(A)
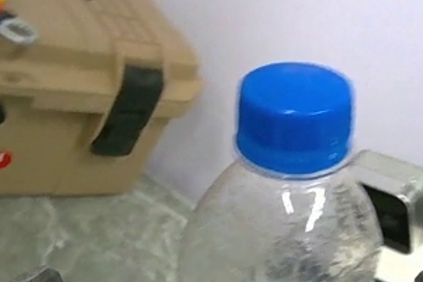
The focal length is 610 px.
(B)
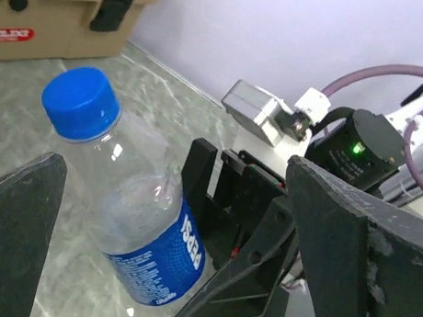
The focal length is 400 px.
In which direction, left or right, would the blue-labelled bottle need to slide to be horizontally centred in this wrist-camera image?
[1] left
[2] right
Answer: 2
